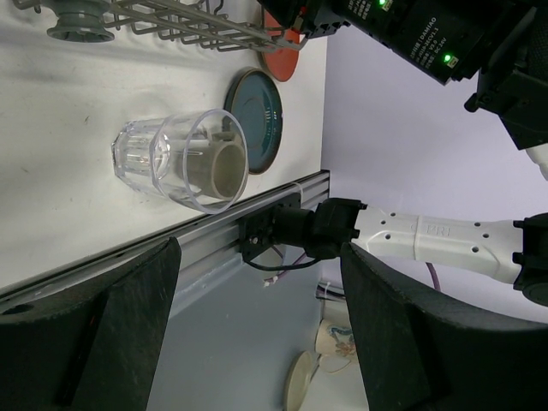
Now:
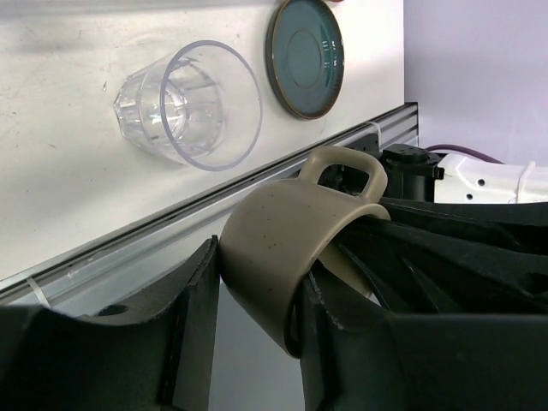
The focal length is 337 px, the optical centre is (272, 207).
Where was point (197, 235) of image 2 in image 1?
hidden
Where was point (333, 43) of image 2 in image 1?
[275, 113]
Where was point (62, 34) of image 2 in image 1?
[58, 67]
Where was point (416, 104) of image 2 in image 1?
[328, 172]
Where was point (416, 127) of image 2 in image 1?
[328, 191]
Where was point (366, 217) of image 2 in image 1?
moved
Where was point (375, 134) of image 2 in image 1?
[298, 193]
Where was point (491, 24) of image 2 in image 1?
[386, 120]
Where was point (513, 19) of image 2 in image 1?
[401, 119]
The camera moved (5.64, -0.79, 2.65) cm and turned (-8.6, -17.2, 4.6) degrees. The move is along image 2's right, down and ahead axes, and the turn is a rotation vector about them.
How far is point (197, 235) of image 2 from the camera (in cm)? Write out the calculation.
Same point in image 1: hidden, so can't triangulate
Depth ≈ 33.4 cm
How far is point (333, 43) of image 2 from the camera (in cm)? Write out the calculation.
Same point in image 1: (275, 113)
Lens distortion: small
Without the rotation = (275, 113) rotated by (8.6, 17.2, -4.6) degrees = (372, 45)
Parallax in x = 372 − 333 = 39 px
Pixels from centre = 372 − 272 = 100 px
Depth = (focal length × move right − pixels from centre × move ahead) ÷ parallax = (337 × 5.64 − 100 × 2.65) ÷ 39 = (1900.68 − 265) ÷ 39 = 1635.68 ÷ 39 = 41.9 cm
